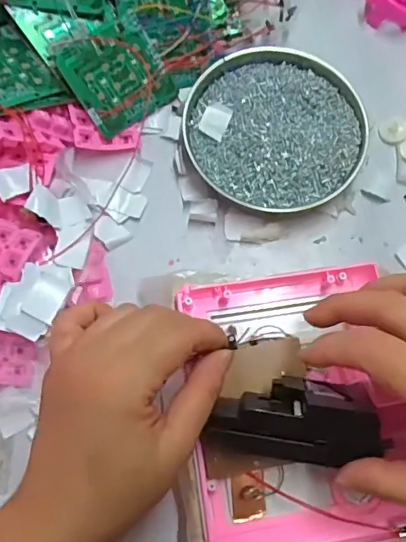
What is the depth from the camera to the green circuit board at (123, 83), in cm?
37.1
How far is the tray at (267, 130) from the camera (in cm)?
38.3
